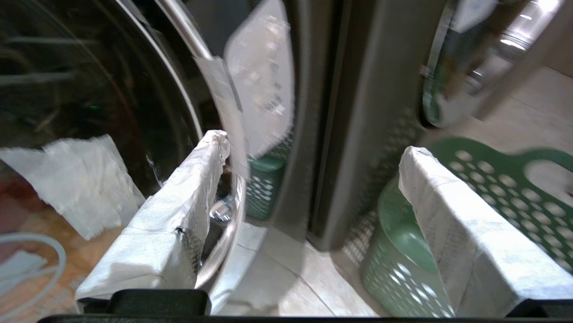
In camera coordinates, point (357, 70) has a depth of 28.1 cm.
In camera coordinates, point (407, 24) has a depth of 27.0 cm.
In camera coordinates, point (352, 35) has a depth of 25.4 cm.
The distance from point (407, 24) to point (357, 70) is 6.0 cm.
